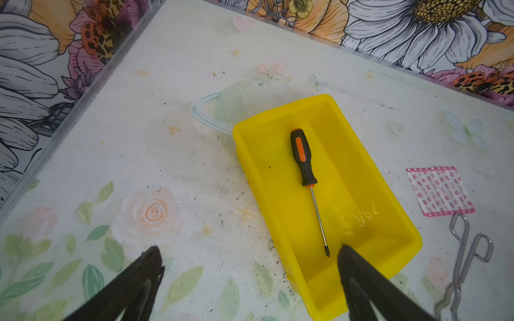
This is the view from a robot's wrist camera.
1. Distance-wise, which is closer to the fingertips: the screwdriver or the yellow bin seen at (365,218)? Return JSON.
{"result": "screwdriver"}
